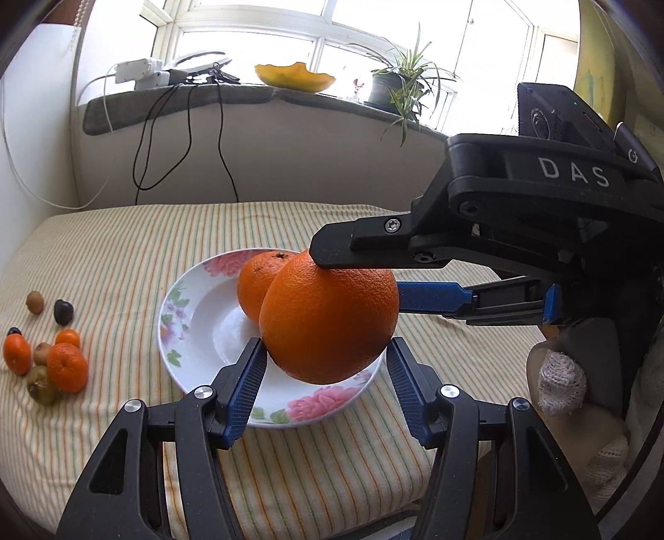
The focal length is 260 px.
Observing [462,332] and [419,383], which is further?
[462,332]

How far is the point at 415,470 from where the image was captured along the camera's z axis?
0.450ft

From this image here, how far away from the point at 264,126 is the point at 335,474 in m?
0.53

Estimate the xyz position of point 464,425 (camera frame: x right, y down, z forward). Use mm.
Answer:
(39, 42, 55)

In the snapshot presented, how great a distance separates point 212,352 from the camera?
172 millimetres

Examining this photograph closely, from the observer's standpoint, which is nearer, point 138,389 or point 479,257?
point 479,257

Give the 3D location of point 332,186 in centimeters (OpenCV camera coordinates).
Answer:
(1.4, -20.7, 55.9)

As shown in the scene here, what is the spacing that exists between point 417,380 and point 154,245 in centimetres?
31.2

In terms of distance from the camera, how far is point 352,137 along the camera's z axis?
0.49 meters

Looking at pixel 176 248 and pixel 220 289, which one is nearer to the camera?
pixel 220 289

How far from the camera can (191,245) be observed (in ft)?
0.91

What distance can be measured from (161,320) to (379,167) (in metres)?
0.56

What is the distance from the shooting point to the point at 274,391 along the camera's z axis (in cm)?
15.9

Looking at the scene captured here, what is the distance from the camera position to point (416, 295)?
0.453ft

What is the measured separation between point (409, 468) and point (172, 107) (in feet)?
1.97

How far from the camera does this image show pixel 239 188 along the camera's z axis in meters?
0.49

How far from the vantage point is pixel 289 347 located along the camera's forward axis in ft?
0.34
